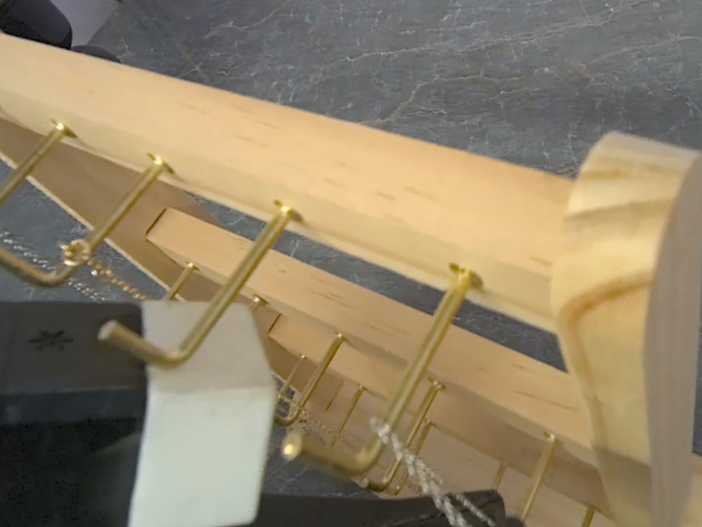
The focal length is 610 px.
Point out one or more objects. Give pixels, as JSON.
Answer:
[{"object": "necklace", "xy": [425, 483]}]

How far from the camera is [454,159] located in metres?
0.10

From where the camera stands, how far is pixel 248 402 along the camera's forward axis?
104mm

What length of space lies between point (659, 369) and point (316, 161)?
6.9cm

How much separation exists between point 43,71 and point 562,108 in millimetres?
362

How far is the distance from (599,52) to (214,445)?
444 millimetres

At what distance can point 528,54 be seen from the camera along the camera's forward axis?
478 millimetres

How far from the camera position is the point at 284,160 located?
12.0 cm

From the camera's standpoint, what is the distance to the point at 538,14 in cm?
49.7

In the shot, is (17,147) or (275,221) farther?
(17,147)

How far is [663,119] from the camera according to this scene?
39.2cm

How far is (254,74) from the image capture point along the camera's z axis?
62.5 cm

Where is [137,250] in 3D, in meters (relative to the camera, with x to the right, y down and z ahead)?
(-0.081, -0.006, 0.269)

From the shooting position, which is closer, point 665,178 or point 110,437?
point 665,178

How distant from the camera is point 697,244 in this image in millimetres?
88

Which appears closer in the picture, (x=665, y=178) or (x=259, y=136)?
(x=665, y=178)

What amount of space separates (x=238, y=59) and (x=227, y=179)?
21.89 inches

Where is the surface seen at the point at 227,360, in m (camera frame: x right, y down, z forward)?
(-0.019, 0.015, 0.110)
